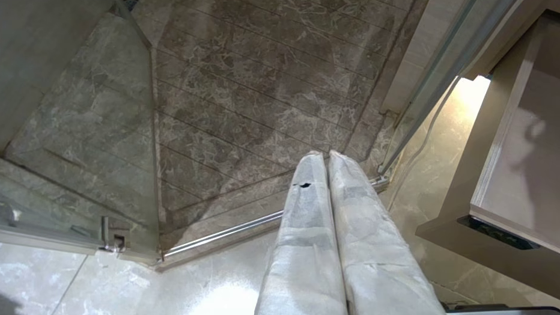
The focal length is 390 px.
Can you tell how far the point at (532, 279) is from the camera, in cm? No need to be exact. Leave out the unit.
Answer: 62
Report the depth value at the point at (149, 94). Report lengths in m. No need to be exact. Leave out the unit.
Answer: 0.97
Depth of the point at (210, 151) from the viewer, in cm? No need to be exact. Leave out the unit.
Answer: 97
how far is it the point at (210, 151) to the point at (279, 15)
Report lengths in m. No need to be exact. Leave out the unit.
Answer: 0.42
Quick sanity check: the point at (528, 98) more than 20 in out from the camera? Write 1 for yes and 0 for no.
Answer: 1
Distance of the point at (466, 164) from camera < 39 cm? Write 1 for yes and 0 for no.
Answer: 0
